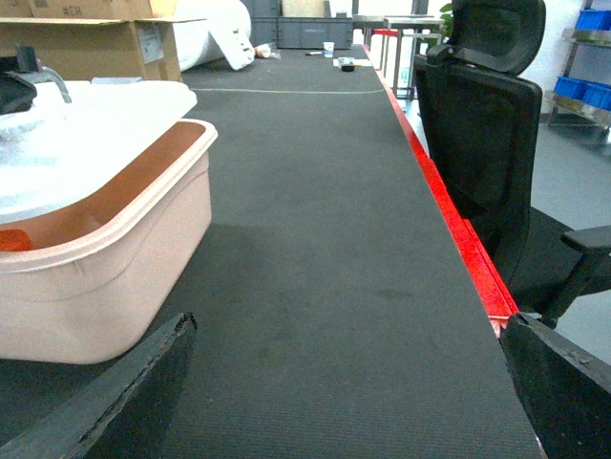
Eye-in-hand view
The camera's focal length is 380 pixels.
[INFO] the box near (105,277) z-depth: 0.294 metres
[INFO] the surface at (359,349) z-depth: 0.370 metres
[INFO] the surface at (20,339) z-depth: 0.317 metres
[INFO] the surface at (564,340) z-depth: 0.082 metres
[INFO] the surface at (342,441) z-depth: 0.296 metres
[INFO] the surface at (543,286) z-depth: 1.063 metres
